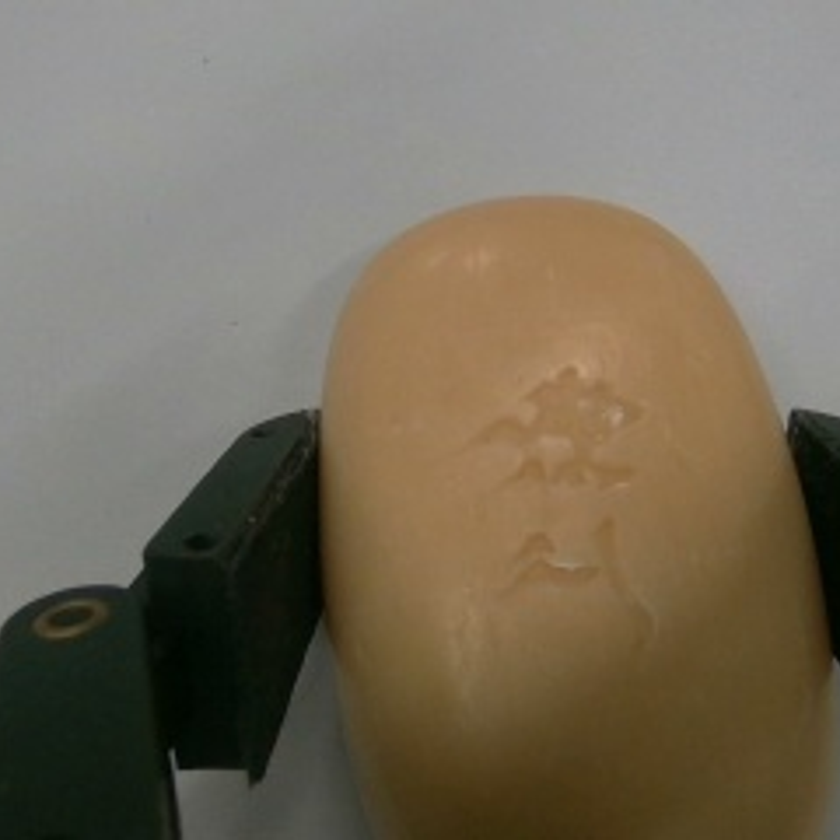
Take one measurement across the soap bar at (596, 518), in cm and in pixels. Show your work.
Actual size ≈ 5.3 cm
Endpoints: (323, 518), (803, 518)
Size in the image = 803 − 323 = 480 px
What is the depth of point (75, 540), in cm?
10.7
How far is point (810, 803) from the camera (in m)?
0.077
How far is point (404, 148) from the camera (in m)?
0.128
